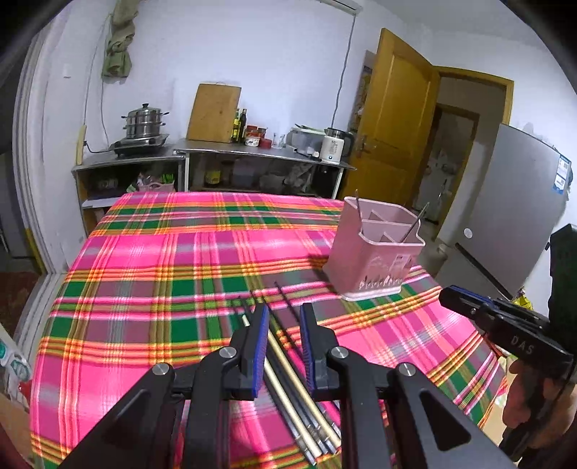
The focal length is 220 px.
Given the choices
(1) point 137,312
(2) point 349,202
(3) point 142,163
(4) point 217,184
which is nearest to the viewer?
(1) point 137,312

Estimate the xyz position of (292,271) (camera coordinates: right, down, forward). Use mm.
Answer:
(11, 33, 381)

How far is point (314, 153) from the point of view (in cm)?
142.6

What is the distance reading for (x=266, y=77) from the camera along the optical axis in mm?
1260

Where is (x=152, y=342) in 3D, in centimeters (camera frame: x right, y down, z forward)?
(-16.0, 10.7, 21.5)

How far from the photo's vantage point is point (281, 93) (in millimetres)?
1374

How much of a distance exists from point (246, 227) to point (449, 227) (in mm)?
3089

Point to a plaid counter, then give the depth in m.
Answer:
(152, 274), 0.300 m

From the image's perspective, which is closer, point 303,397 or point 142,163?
point 303,397

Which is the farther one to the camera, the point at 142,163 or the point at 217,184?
the point at 217,184

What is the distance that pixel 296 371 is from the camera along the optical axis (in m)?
0.230

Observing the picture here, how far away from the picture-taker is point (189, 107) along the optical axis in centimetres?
122.8

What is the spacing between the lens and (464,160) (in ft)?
6.700

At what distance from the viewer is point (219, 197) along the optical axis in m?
0.600

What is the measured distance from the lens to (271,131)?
153.1cm

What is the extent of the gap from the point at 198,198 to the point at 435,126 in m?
3.694

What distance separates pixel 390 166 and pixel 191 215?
68.59 inches

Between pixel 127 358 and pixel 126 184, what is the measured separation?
4.330 ft
